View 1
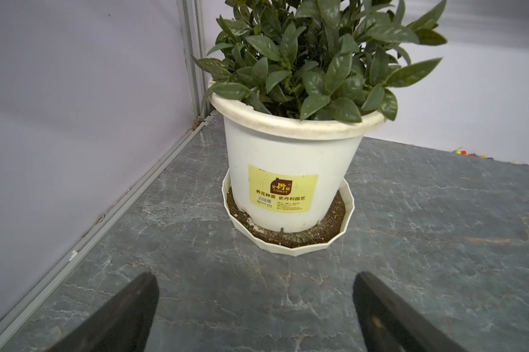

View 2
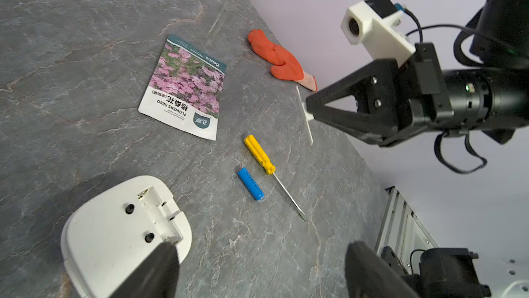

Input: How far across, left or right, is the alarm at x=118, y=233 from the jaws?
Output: Estimate: 11.6 centimetres left.
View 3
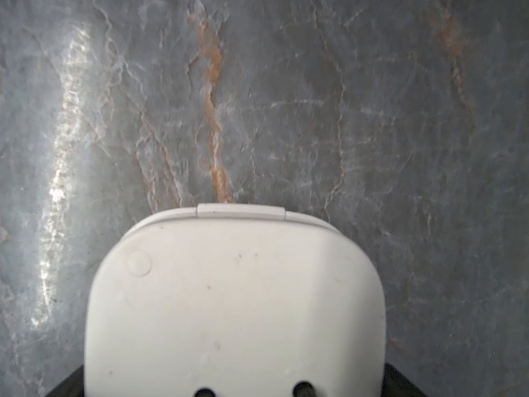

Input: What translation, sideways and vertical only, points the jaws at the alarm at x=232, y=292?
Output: Jog 0.0 centimetres left and 4.1 centimetres up.
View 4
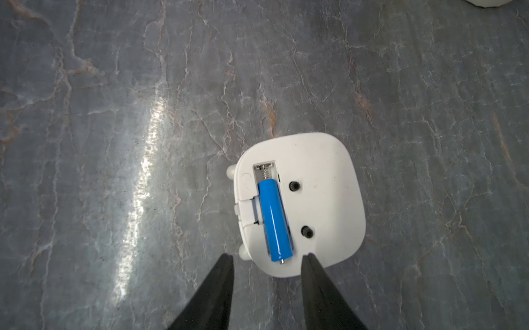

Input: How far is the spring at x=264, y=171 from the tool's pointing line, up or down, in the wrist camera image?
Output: Should be 2.1 centimetres up.
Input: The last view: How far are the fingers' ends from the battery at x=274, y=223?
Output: Approximately 2.8 centimetres.
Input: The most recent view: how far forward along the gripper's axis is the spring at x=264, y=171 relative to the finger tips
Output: Close to 5.4 centimetres.
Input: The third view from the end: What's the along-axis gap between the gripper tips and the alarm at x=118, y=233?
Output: Looks like 7.7 centimetres.
